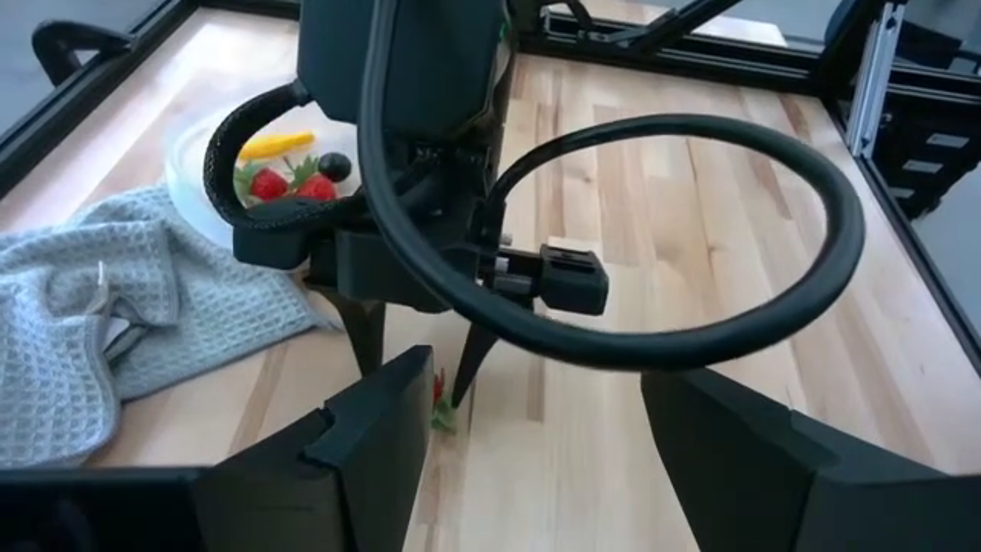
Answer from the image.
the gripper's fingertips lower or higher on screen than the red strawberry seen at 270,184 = lower
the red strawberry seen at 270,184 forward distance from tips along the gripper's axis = 30.6 cm
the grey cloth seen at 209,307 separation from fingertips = 29.6 cm
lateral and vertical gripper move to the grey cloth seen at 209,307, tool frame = 20.1 cm to the left, then 7.1 cm down
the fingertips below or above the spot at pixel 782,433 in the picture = above
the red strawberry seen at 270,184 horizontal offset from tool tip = 19.3 cm to the left
